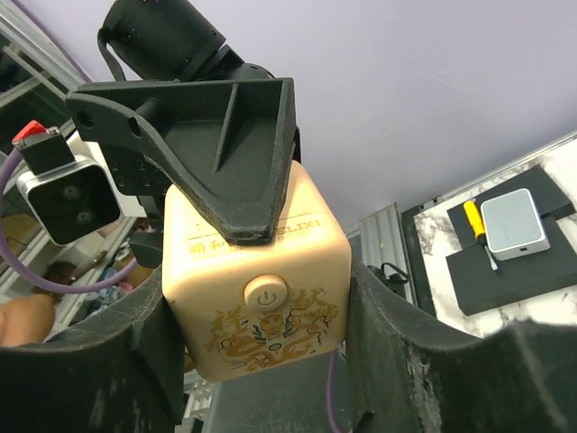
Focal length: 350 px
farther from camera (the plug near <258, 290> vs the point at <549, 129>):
the point at <549, 129>
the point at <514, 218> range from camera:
0.51 m
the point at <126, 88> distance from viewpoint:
0.15 m
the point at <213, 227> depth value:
0.11 m
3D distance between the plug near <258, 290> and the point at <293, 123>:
0.08 m
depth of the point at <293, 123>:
0.15 m
